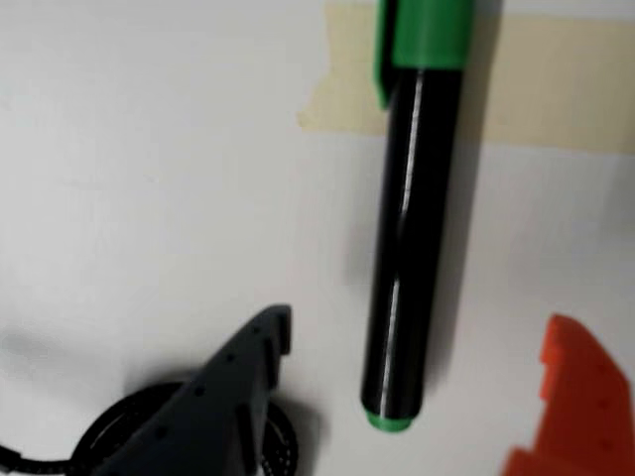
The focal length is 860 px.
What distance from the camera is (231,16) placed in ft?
0.628

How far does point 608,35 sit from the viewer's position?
0.606ft

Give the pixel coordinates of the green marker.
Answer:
(413, 227)

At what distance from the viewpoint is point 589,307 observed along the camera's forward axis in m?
0.209

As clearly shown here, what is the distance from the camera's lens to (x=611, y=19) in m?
0.184
